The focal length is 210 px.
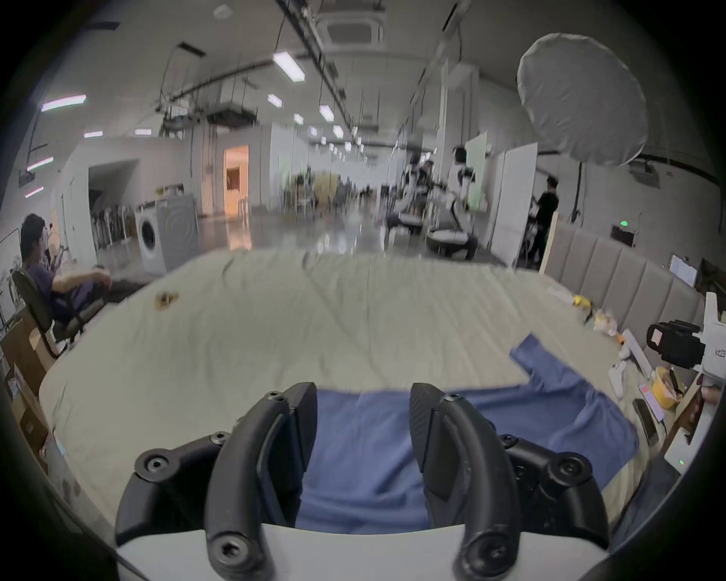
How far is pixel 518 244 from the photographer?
7.700ft

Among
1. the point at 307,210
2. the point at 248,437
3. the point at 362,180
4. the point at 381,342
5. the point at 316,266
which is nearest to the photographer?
the point at 248,437

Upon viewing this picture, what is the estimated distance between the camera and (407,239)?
3.37m

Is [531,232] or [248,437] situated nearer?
[248,437]

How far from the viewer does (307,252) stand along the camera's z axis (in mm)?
1005

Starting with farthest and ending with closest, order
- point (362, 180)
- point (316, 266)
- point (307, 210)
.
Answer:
point (362, 180) → point (307, 210) → point (316, 266)

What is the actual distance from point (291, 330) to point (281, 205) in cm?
674.3

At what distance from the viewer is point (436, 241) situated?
277.7 centimetres

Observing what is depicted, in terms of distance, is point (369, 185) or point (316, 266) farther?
point (369, 185)

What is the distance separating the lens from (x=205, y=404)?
26.3 centimetres

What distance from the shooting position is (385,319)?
54.4 centimetres

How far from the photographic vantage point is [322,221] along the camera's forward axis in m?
4.92

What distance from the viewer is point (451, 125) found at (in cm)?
437.0

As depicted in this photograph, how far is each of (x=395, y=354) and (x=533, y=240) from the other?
4.55 meters

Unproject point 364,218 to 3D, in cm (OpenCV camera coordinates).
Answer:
(3.2, -187.4, 533.4)

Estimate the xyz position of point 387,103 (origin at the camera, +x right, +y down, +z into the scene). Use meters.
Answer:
(0.790, -6.301, 5.395)

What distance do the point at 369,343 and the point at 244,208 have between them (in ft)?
22.50

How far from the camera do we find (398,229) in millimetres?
3475

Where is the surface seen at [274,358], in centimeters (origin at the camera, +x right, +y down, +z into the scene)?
(-17.4, 13.1, 38.8)

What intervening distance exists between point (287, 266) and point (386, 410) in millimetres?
690

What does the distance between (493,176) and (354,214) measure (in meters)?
3.78

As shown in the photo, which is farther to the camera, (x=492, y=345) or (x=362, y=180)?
(x=362, y=180)

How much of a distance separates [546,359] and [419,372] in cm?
35.0
